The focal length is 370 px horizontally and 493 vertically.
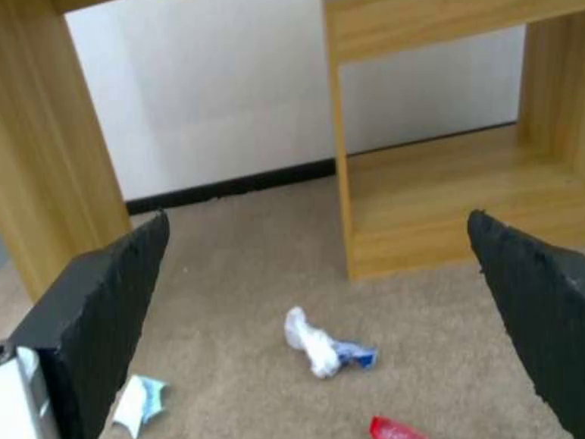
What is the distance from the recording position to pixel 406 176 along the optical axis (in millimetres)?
1007

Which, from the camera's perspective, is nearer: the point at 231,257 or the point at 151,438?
the point at 151,438

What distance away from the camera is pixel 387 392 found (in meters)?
0.65

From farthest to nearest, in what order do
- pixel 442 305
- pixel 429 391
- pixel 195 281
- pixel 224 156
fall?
pixel 224 156, pixel 195 281, pixel 442 305, pixel 429 391

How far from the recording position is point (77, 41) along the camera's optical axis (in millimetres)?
1174

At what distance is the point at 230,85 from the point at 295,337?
0.73m

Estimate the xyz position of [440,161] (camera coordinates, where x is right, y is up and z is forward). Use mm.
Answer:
(414, 120, 1026)

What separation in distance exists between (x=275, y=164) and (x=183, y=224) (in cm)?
35.6

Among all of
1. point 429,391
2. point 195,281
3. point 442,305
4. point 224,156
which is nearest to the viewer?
point 429,391

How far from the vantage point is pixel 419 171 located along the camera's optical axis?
3.304 ft

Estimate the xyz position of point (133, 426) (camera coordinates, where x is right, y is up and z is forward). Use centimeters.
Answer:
(-29.7, -29.1, 67.8)

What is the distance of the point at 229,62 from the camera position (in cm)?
118.3

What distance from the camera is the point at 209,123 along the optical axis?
125.9 cm

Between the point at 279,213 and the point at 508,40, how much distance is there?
0.81 metres

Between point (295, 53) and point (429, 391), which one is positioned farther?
point (295, 53)

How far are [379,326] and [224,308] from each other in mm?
374

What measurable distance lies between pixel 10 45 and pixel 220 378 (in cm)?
65.9

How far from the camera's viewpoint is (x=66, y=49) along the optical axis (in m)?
0.90

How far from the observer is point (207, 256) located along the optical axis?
3.566 ft

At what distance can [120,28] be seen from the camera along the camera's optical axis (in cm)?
115.6

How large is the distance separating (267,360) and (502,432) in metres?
0.43

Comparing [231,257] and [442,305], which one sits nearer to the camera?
[442,305]

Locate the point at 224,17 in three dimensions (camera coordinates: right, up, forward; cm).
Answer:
(-20.9, 46.6, 113.5)
